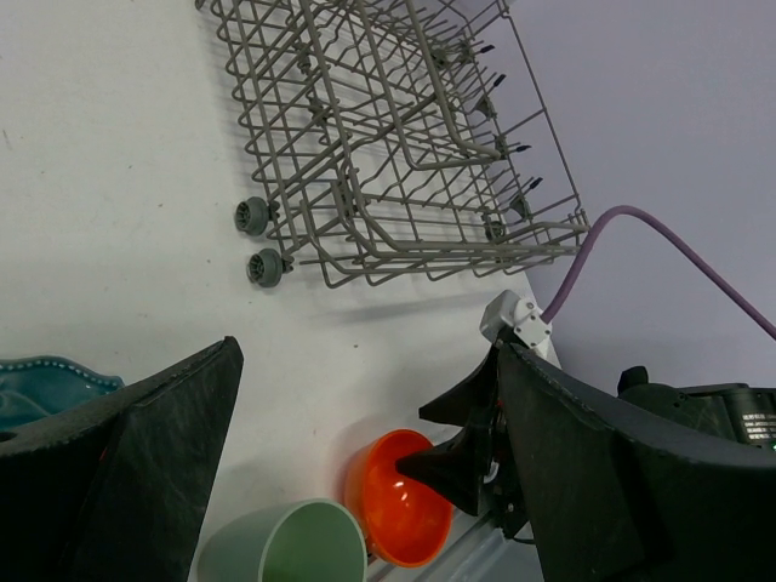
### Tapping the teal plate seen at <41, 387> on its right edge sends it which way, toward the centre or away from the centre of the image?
away from the centre

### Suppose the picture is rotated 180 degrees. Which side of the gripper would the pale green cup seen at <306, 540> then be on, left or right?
right

